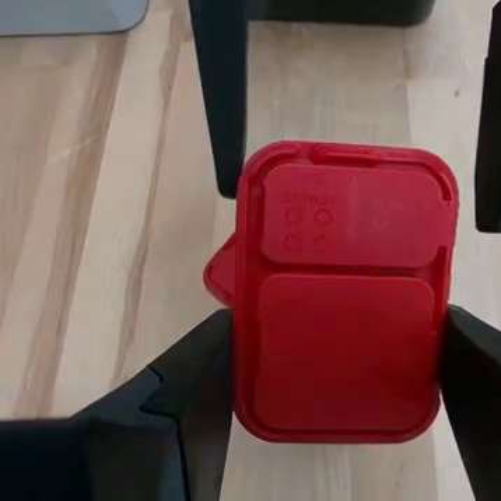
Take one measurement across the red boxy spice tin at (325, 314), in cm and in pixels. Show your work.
Physical size ≈ 6.4 cm
Edges: (317, 442), (337, 143)
Size in pixels = √((337 - 317)² + (442 - 143)²) = 300 px
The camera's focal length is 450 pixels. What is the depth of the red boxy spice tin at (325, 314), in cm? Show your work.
Depth = focal length × physical size / size in pixels = 450 × 6.4 / 300 = 9.6 cm
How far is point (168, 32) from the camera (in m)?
0.389
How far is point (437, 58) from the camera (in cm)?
35.8
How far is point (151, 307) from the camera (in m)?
0.300
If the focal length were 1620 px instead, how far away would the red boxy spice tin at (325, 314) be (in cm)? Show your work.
Depth = focal length × physical size / size in pixels = 1620 × 6.4 / 300 = 34.6 cm
